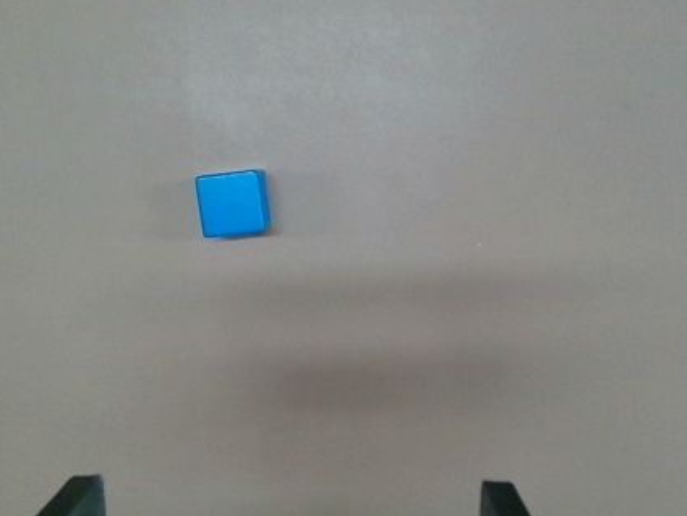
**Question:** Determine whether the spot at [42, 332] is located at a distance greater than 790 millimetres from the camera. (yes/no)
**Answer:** no

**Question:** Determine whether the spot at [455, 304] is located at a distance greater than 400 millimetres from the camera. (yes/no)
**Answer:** yes

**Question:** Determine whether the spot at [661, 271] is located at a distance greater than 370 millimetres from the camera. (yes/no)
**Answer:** yes

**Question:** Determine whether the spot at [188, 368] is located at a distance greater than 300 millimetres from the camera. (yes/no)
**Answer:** yes

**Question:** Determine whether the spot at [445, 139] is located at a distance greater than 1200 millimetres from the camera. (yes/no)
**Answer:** no

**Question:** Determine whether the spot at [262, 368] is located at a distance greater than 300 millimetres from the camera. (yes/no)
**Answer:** yes

